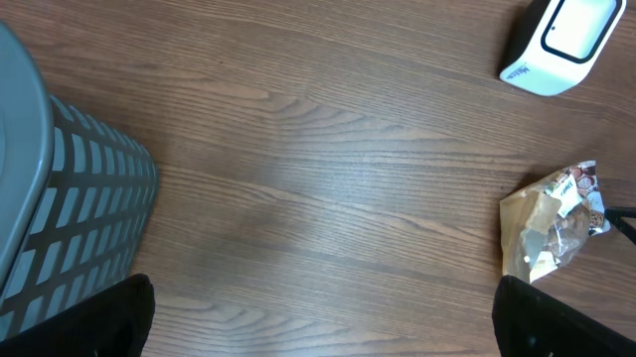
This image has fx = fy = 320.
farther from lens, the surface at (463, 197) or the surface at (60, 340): the surface at (463, 197)
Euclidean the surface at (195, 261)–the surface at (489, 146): 43.0 centimetres
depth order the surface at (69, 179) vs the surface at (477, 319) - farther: the surface at (477, 319)
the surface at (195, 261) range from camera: 41.3 centimetres
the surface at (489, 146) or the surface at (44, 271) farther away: the surface at (489, 146)
